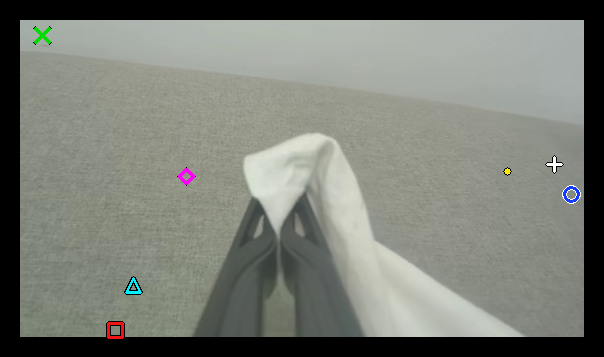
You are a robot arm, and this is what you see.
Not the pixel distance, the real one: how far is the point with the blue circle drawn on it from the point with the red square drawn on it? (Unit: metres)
0.334 metres
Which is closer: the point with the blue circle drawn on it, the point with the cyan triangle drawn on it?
The point with the cyan triangle drawn on it
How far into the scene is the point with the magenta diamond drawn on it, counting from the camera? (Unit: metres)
0.210 metres
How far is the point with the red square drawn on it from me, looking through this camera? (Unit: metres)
0.139 metres
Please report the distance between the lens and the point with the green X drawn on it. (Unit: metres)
0.447 metres
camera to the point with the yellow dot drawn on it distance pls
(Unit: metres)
0.290 metres
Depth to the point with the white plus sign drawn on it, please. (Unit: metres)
0.319 metres
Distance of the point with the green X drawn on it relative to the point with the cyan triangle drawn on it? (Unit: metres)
0.473 metres
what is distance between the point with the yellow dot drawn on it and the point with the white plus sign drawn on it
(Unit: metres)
0.070 metres
